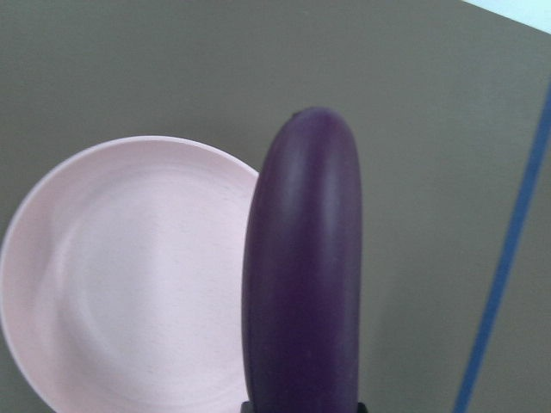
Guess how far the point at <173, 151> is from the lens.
0.258 meters.
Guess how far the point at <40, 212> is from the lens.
0.258 meters.
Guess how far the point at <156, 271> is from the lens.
0.274 meters.
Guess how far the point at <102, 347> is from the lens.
0.275 meters.
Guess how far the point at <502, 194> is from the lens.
0.289 meters.
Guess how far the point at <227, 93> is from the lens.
0.276 meters.
